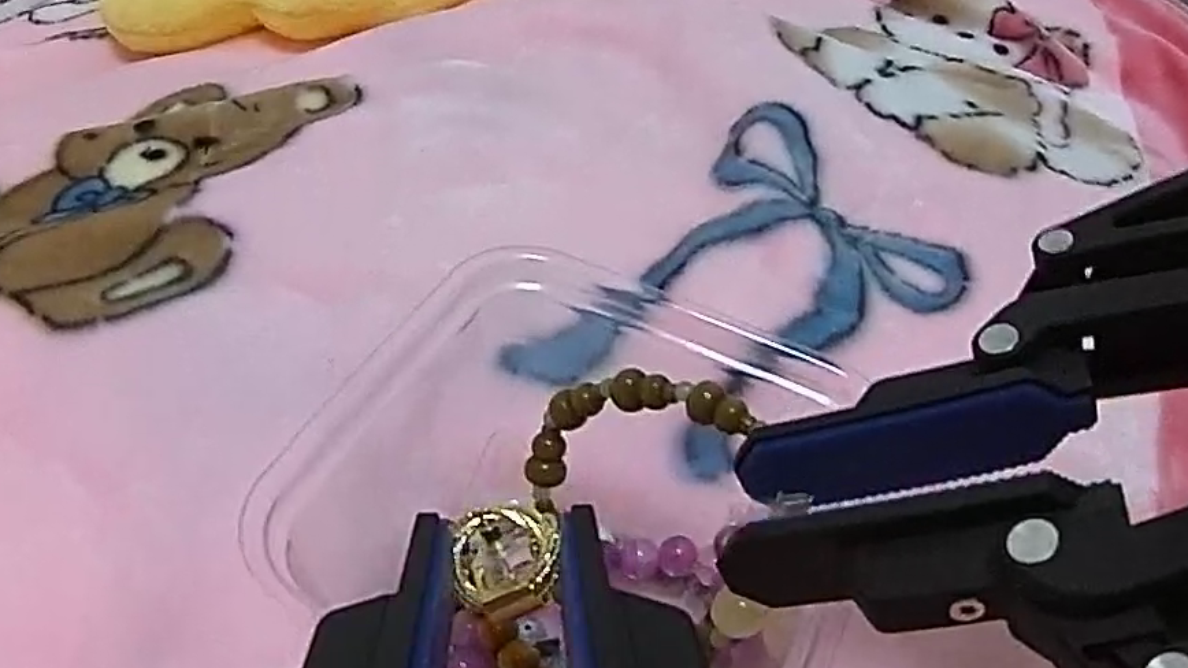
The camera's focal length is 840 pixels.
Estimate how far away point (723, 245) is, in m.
0.304
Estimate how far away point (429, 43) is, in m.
0.443
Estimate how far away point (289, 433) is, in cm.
24.0
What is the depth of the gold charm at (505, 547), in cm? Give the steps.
True span ≈ 1.6 cm
Opposite edges: (505, 504), (505, 602)
Span in the image = 602 - 504 = 98 px
Depth = focal length × true span / span in the image = 840 × 1.6 / 98 = 13.7 cm
